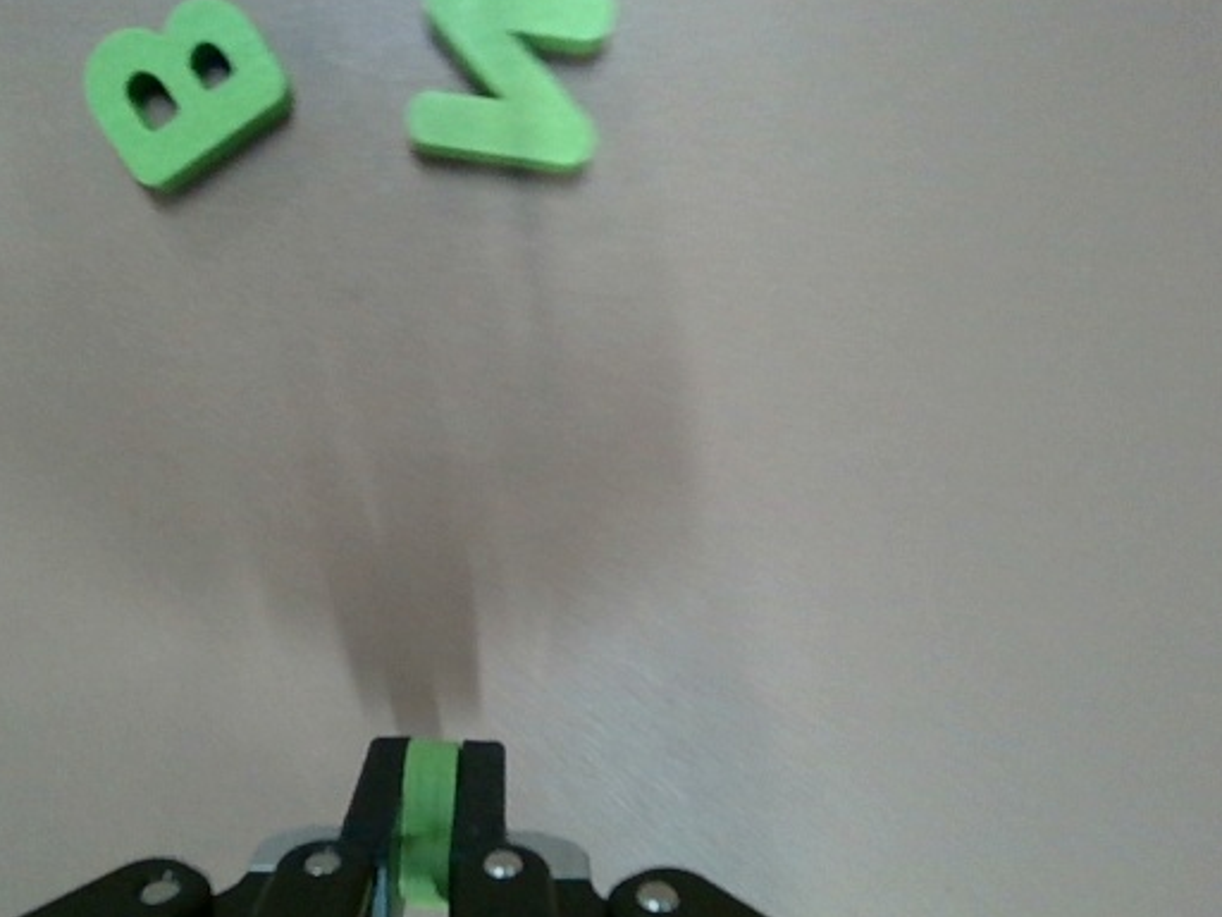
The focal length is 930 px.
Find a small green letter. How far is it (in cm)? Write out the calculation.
Location: (182, 94)
Edge pixels: (109, 136), (260, 35)
Apparent size = sqrt((260 - 109)**2 + (136 - 35)**2) = 182 px
Real size ~ 3.1 cm
Depth = focal length * real size / apparent size = 930 * 3.1 / 182 = 15.8 cm
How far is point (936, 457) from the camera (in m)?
0.174
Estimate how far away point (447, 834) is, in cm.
14.4
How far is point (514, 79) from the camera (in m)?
0.156
